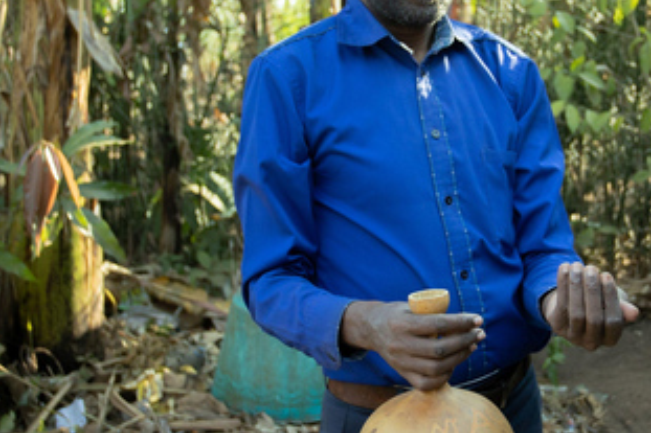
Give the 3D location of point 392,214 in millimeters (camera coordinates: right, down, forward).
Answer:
(126, -4, 1942)

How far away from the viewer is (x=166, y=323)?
534 cm

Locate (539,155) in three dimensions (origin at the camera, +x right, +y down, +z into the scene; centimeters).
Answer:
(44, -13, 214)

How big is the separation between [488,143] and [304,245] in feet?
1.43

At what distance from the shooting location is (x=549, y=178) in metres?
2.13

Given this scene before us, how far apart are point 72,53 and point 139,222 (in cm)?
232

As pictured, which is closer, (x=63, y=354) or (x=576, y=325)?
(x=576, y=325)

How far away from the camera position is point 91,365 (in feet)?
15.4

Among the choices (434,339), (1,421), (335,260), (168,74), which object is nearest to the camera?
(434,339)

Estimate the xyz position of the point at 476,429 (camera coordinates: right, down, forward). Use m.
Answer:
(0.25, 0.35, 1.69)

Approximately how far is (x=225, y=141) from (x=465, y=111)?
5.41m

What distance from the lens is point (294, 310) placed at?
1769 mm

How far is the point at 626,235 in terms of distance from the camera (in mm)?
6425

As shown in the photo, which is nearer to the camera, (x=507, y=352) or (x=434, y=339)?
(x=434, y=339)

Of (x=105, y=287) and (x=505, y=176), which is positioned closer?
(x=505, y=176)

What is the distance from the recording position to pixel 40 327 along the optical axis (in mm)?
4616

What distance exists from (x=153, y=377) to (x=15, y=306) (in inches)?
25.3

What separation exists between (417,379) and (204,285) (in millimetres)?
4687

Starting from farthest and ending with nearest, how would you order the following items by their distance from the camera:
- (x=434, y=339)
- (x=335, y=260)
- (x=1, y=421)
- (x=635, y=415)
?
1. (x=635, y=415)
2. (x=1, y=421)
3. (x=335, y=260)
4. (x=434, y=339)

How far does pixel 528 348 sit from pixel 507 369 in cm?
6

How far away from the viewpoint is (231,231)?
6.54 meters

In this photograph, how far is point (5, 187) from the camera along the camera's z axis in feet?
14.4

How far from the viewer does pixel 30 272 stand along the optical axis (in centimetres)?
421
